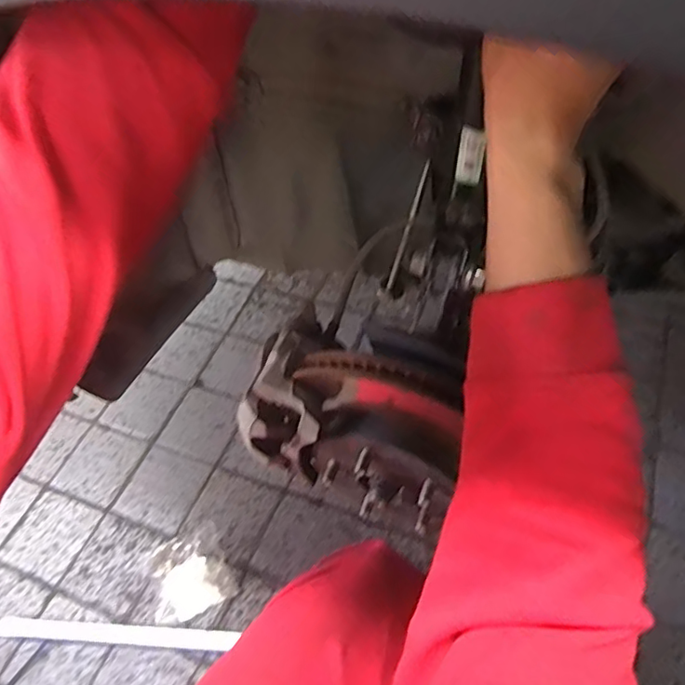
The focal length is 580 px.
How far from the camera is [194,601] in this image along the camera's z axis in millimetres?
944

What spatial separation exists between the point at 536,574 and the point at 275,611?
446mm

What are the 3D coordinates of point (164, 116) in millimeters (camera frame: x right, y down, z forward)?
(-87, -111, 282)

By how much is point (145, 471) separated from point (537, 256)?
1009mm

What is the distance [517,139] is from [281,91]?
1.623 feet

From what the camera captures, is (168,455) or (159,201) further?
(168,455)

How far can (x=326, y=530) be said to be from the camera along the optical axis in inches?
39.71

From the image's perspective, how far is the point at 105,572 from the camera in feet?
3.25

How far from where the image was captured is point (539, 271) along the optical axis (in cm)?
28.9

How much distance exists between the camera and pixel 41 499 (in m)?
1.09

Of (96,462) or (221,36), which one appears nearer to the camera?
(221,36)

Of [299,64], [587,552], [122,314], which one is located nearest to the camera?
[587,552]

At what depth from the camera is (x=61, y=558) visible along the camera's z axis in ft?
3.33

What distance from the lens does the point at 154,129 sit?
0.926ft

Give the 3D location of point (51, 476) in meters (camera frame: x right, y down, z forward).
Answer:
(-0.569, 0.263, 1.128)

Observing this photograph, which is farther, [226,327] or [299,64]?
[226,327]

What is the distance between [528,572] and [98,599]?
897 millimetres

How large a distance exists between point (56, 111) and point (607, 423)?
0.29 metres

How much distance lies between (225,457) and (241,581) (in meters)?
0.24

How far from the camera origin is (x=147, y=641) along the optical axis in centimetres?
91.0

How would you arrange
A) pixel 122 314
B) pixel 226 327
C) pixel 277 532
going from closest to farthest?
pixel 122 314 → pixel 277 532 → pixel 226 327

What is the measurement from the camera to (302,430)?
21.34 inches

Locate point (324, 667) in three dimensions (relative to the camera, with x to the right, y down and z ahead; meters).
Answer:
(-0.018, 0.331, 0.585)
